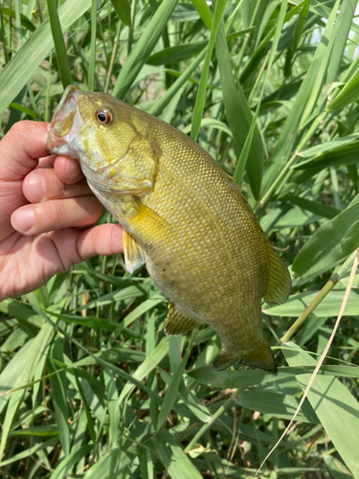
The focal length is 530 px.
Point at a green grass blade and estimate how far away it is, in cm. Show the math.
Pixel: (239, 113)
Edge pixels: (220, 29), (258, 195)
Size in the image = √((258 − 220)² + (195 − 29)²) = 170 px
Real size ≈ 13.5 cm
Depth = focal length × real size / size in the image = 530 × 13.5 / 170 = 42.1 cm
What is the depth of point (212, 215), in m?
0.37
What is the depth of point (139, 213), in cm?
37.6
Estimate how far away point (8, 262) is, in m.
0.46
